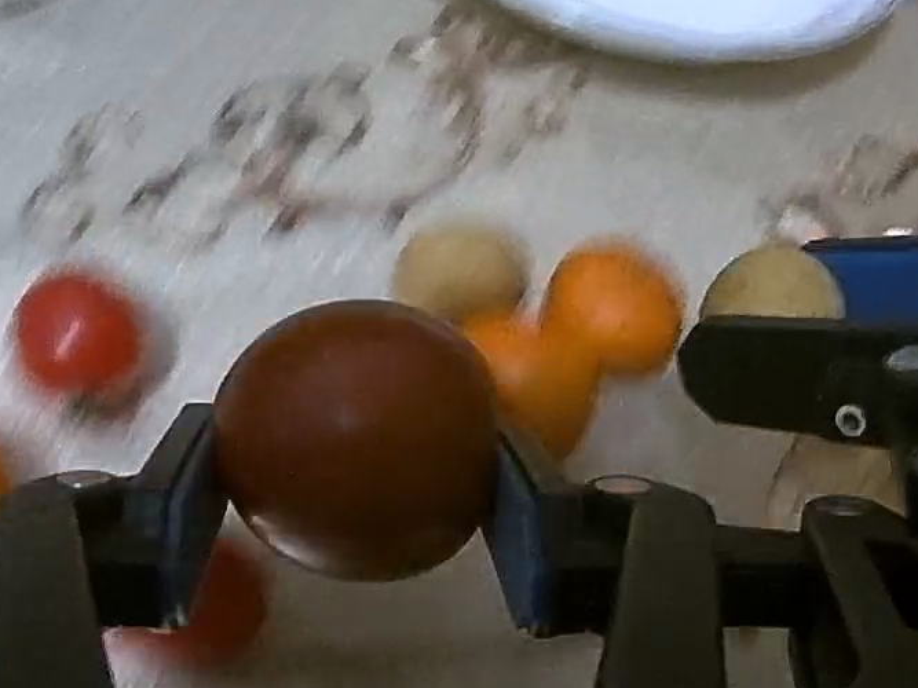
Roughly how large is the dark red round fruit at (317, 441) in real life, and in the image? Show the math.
True size ≈ 3.6 cm
Endpoints: (214, 441), (498, 441)
Apparent size = 498 - 214 = 284 px
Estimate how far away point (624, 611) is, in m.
0.077
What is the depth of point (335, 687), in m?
0.175
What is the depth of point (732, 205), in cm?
24.8
